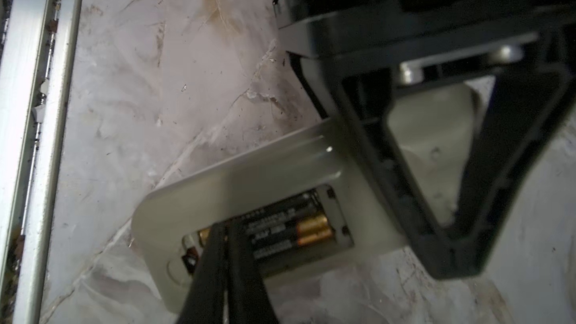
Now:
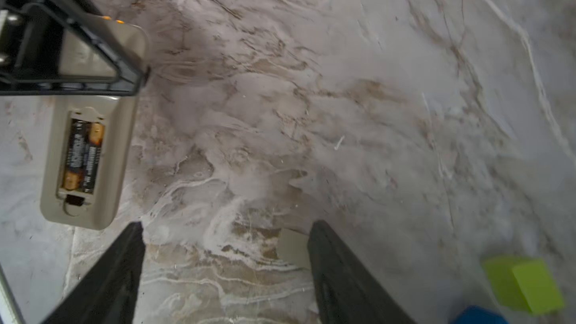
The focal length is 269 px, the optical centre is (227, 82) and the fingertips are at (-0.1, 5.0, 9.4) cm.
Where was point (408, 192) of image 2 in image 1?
out of view
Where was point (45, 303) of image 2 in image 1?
[82, 243]
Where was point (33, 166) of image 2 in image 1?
[155, 75]
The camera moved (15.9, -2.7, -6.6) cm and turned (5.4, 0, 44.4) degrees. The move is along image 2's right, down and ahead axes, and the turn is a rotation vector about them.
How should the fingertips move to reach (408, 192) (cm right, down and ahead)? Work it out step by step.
Match in image 1: out of view, so can't triangulate
Depth by eye ≈ 26.4 cm
Right of the camera ≈ 17.8 cm
Down from the camera ≈ 10.1 cm
From the fingertips = (right, down, depth) - fingertips = (17.8, 10.1, 26.4) - (-0.1, 5.0, 9.4) = (17.9, 5.1, 17.0) cm
Is that point where the fingertips would close? no
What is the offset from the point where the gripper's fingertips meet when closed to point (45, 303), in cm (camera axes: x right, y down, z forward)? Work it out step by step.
Match in image 1: (82, 243)
Lens distortion: small
Without the rotation = (82, 243) rotated by (-5.4, 0, -44.4) degrees = (247, 340)
Disparity in x = 247 - 45 = 202 px
Pixels from centre = 247 - 227 = 20 px
Depth = (focal length × move right - pixels from centre × move ahead) / disparity = (269 × 15.9 - 20 × (-6.6)) / 202 = (4277.1 - (-132)) / 202 = 4409.1 / 202 = 21.8 cm
Right of the camera ≈ -14.7 cm
Down from the camera ≈ 16.8 cm
From the fingertips = (right, down, depth) - fingertips = (-14.7, 16.8, 21.8) - (-0.1, 5.0, 9.4) = (-14.6, 11.8, 12.4) cm
Is that point where the fingertips would close? no
